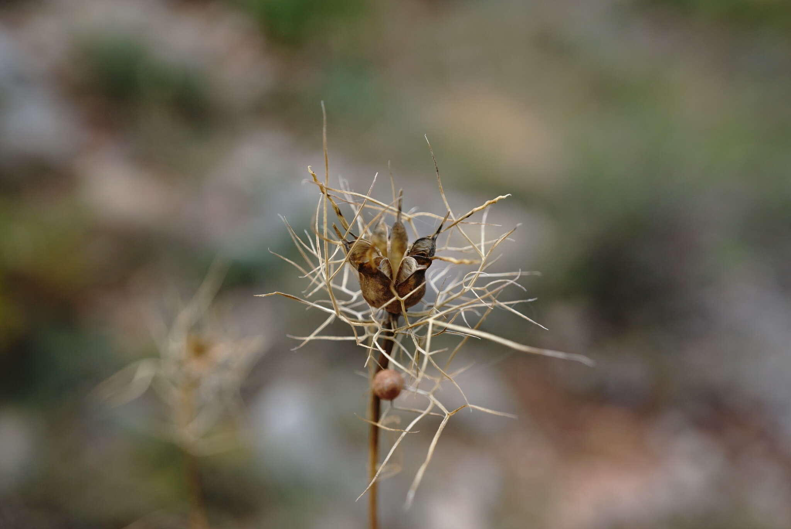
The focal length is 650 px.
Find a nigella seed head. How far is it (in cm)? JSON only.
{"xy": [391, 265], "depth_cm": 12.3}
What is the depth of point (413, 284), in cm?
12.2
